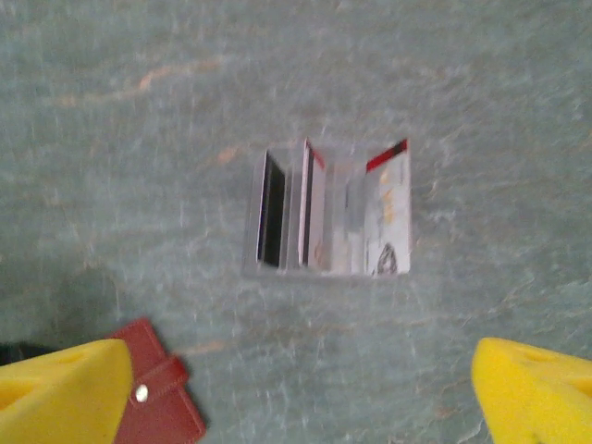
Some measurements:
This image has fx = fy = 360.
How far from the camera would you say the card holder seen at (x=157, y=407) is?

About 27.3 centimeters.

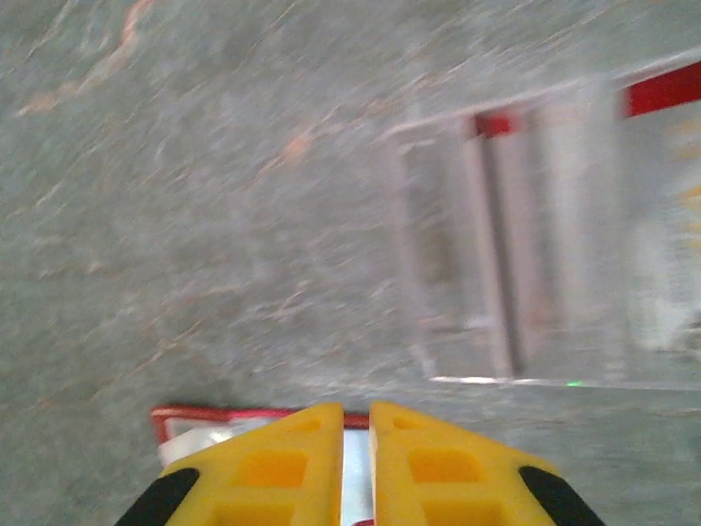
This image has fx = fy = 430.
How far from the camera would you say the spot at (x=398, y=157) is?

About 20.5 centimeters.

